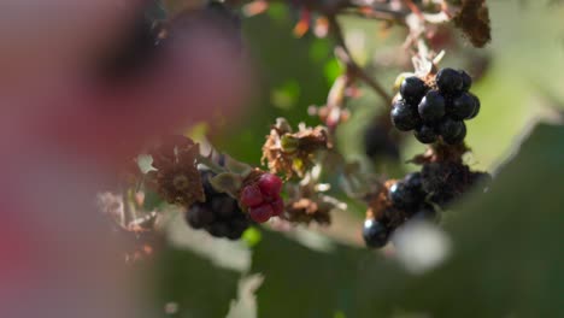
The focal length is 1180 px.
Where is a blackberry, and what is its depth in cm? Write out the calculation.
Location: (217, 213)
Endpoints: (200, 174), (240, 236)
Size in the image = sqrt((240 - 200)^2 + (236 - 174)^2) = 74 px
Real size: about 1.4 cm
Distance = focal length * real size / size in the image = 1180 * 1.4 / 74 = 22.3 cm
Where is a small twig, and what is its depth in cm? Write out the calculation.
Location: (351, 63)
Endpoints: (328, 16), (386, 101)
Size in the image = sqrt((386 - 328)^2 + (101 - 16)^2) = 103 px
Real size: about 2.3 cm
Distance = focal length * real size / size in the image = 1180 * 2.3 / 103 = 26.3 cm
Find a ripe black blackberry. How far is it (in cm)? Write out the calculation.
Location: (436, 107)
Endpoints: (392, 119), (475, 96)
Size in the image = sqrt((475 - 392)^2 + (119 - 96)^2) = 86 px
Real size: about 1.5 cm
Distance = focal length * real size / size in the image = 1180 * 1.5 / 86 = 20.6 cm
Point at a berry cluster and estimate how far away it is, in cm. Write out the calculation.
Location: (419, 198)
Endpoints: (363, 233), (486, 172)
Size in the image = sqrt((486 - 363)^2 + (233 - 172)^2) = 137 px
Real size: about 2.6 cm
Distance = focal length * real size / size in the image = 1180 * 2.6 / 137 = 22.4 cm
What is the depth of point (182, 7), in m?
0.240
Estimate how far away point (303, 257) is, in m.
0.257
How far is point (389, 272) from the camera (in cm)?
16.2
